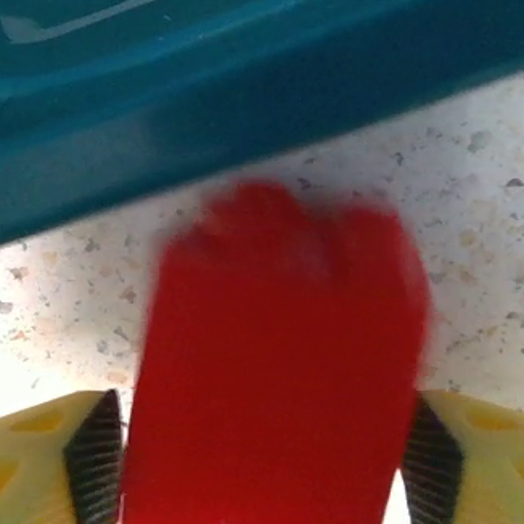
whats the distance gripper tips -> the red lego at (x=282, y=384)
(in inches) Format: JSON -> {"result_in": 0.5}
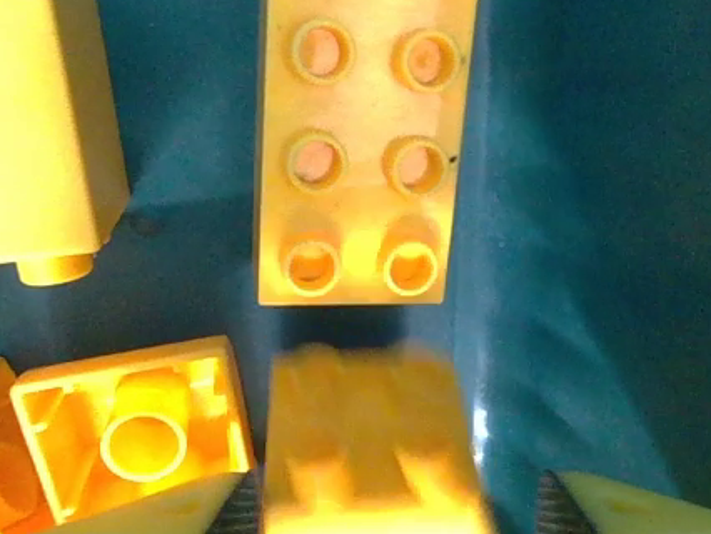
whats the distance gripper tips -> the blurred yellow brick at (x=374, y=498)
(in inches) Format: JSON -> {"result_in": 0.4}
